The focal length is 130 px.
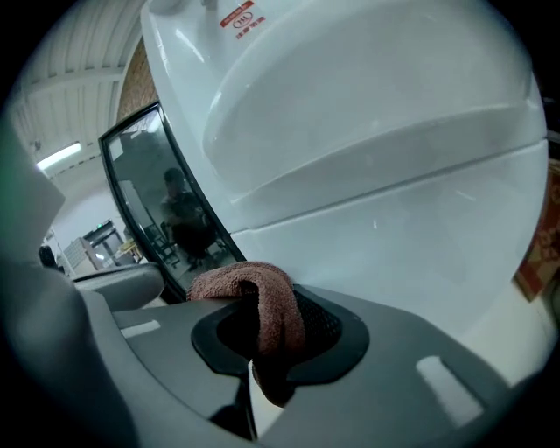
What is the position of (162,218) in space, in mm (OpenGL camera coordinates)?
(-502, 9, -444)

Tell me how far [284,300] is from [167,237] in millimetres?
626

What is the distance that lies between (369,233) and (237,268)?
8.6cm

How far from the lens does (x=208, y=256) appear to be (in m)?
0.53

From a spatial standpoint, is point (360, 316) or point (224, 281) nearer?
point (360, 316)

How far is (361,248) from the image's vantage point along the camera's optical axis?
6.1 centimetres

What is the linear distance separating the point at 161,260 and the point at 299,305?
0.69 metres

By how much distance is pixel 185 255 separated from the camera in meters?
0.50

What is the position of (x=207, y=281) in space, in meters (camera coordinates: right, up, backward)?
(-0.056, -0.046, -0.087)

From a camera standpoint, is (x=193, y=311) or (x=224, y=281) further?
(x=224, y=281)

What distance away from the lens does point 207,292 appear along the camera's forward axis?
80mm

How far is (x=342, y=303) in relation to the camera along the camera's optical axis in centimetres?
7.1

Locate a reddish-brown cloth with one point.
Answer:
(262, 293)

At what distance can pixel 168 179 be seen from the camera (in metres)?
0.43

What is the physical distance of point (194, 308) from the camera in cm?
6.0

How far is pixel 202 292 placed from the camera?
82mm

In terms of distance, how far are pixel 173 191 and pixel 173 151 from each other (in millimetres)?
166
